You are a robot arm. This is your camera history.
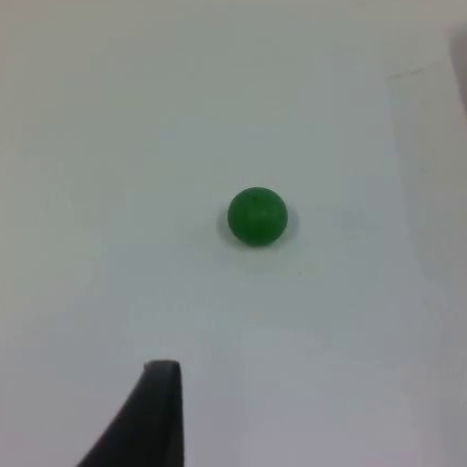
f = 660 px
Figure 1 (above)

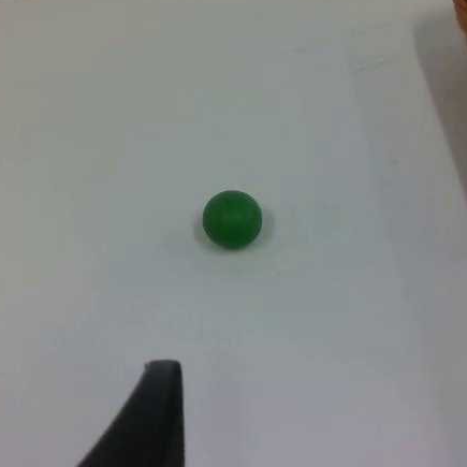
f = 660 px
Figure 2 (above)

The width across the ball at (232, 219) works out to 4 centimeters.
